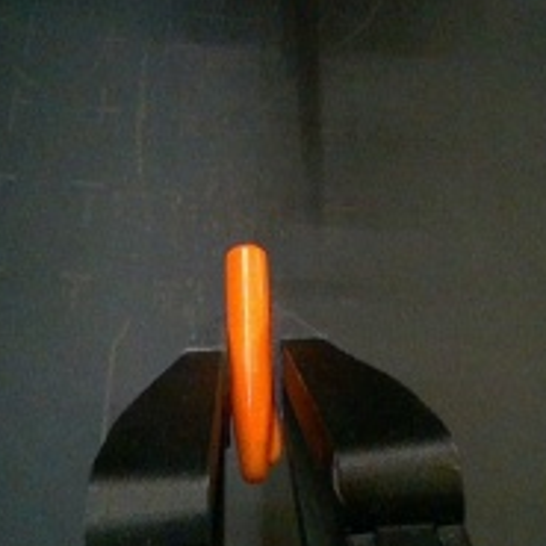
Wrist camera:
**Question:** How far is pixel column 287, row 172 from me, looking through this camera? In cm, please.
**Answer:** Approximately 25.6 centimetres.

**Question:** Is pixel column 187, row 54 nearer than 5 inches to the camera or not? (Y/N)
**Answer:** N

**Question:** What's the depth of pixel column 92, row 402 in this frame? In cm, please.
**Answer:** Depth: 21.1 centimetres.

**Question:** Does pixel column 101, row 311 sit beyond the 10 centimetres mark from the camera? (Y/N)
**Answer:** Y

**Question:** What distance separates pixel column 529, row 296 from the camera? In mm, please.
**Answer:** Around 252 millimetres.

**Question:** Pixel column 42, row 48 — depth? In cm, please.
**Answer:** Estimated at 26.1 centimetres.

